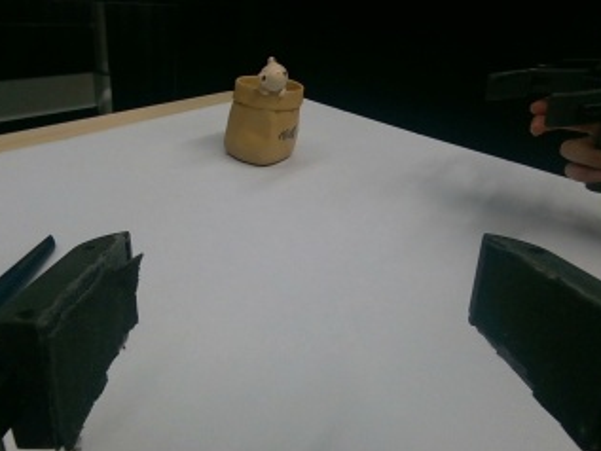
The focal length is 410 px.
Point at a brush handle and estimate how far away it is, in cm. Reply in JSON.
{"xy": [8, 285], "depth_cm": 22.7}
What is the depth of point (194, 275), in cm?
27.0
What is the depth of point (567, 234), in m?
0.394
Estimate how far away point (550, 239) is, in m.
0.380
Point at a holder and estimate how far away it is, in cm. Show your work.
Pixel: (264, 120)
Edges: (255, 163), (275, 61)
Size in pixels = sqrt((275 - 255)^2 + (163 - 61)^2) = 104 px
Actual size ≈ 10.1 cm
Depth = focal length * actual size / size in pixels = 410 * 10.1 / 104 = 39.8 cm
